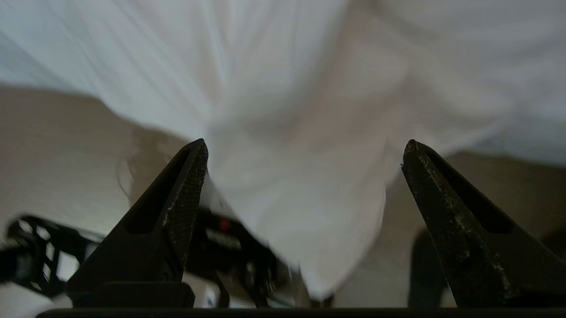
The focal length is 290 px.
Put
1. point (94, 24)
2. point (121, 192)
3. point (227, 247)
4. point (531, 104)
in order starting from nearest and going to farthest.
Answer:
point (531, 104) < point (94, 24) < point (227, 247) < point (121, 192)

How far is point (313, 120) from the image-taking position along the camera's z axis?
321 mm

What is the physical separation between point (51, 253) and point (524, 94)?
31.89 inches

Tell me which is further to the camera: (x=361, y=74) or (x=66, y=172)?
(x=66, y=172)

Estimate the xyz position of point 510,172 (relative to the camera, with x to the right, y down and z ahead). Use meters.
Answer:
(0.633, 0.037, 0.792)

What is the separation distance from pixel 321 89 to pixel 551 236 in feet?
2.942

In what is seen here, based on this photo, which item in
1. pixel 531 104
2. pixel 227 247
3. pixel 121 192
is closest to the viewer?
pixel 531 104

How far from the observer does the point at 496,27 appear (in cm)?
21.3

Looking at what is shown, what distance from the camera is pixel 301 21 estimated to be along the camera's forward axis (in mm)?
284

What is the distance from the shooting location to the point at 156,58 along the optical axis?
325mm

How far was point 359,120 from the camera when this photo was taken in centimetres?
30.1

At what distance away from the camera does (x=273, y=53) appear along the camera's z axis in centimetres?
30.1

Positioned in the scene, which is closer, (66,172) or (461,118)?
(461,118)

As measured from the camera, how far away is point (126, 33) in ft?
1.056

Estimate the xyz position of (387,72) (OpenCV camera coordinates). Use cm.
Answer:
(9.6, -8.1, 26.5)

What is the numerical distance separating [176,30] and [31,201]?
4.844ft

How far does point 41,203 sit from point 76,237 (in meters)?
0.964

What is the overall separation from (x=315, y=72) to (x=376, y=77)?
0.199ft

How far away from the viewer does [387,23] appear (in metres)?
0.250

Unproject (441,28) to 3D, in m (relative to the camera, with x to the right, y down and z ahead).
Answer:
(0.124, -0.104, 0.224)

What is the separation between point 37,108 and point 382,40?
1.509 m

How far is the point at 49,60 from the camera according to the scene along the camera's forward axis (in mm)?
411

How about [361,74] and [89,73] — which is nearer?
[361,74]
